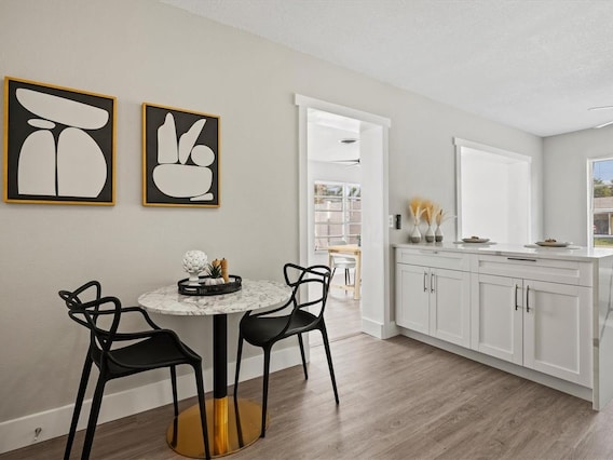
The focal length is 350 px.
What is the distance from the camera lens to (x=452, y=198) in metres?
4.23

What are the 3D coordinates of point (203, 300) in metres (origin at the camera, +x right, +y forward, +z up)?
(-0.53, 1.85, -0.36)

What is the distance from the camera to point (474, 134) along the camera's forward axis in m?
4.52

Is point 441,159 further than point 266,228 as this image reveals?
Yes

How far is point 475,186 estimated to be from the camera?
6008 millimetres

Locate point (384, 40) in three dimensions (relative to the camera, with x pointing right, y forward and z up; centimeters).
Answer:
(62, 278, 150)

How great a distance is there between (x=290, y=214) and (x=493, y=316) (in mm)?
1814

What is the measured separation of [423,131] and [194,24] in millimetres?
2578

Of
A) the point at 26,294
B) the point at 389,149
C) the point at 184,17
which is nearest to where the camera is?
the point at 26,294

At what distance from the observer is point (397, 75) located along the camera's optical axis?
11.2ft

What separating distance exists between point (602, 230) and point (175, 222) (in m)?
6.11

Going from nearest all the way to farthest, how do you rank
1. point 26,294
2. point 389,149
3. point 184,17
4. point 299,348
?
point 26,294, point 184,17, point 299,348, point 389,149

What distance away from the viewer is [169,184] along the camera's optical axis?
94.0 inches

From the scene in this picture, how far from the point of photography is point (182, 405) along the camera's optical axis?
2.35m

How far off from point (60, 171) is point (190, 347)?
1.36m

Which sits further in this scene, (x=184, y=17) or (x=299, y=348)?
(x=299, y=348)

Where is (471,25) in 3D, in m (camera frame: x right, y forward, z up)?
(1.20, 2.53, 1.48)

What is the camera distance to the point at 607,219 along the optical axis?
522 cm

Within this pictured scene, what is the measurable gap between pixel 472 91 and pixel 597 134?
2.91m

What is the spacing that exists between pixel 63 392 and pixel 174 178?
140cm

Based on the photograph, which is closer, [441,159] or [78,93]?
[78,93]

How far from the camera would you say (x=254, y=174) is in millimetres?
2755

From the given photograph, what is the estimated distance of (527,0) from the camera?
7.31 feet
